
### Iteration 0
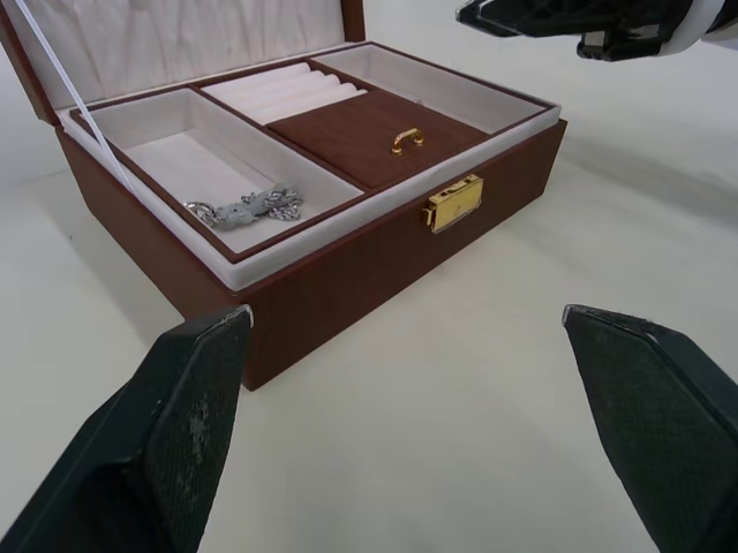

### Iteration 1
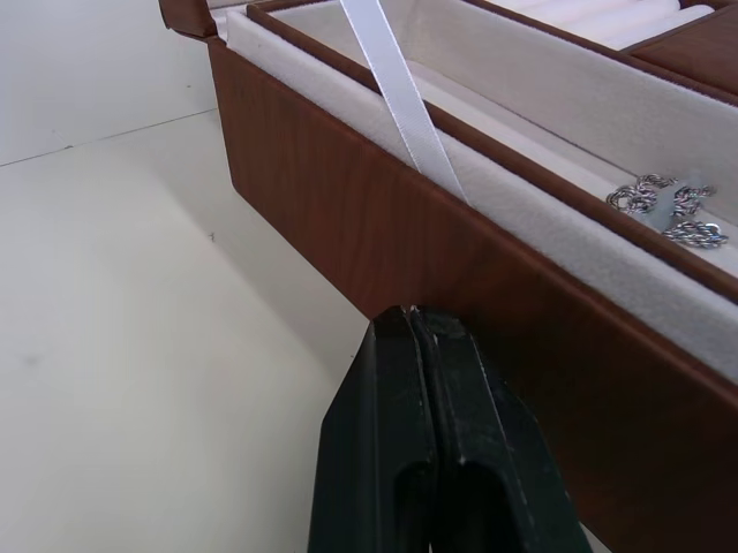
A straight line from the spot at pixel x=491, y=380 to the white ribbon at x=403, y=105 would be 50 millimetres long.
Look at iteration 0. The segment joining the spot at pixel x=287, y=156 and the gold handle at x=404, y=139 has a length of 54 millimetres.
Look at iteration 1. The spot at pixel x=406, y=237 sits 92 millimetres from the camera.
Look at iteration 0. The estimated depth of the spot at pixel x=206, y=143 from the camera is 263 millimetres.
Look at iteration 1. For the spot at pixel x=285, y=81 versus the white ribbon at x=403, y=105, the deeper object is the spot at pixel x=285, y=81.
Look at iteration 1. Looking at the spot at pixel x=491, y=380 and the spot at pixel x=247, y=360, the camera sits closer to the spot at pixel x=491, y=380.
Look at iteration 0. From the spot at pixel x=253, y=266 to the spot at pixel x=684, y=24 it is 232 millimetres.
